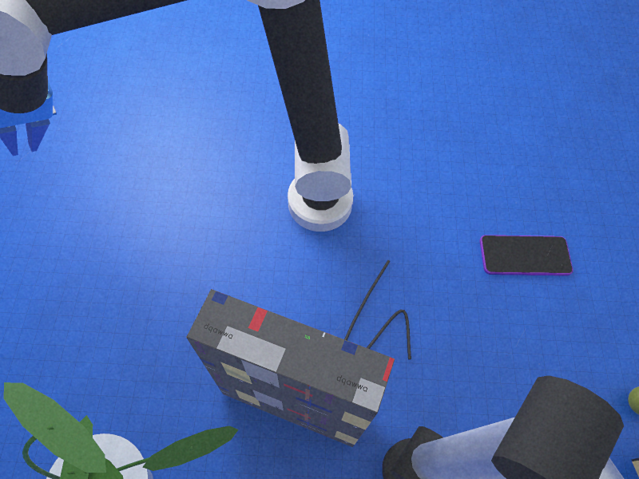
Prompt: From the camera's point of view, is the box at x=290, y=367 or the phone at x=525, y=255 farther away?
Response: The phone

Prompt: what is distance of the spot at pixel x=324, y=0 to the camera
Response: 117.6 cm

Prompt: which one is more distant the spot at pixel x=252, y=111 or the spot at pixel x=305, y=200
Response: The spot at pixel x=252, y=111

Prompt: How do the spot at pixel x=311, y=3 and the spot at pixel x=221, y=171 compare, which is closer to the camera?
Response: The spot at pixel x=311, y=3

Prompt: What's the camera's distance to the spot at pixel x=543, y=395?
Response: 35.5 cm

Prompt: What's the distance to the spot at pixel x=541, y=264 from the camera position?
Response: 89.2 cm

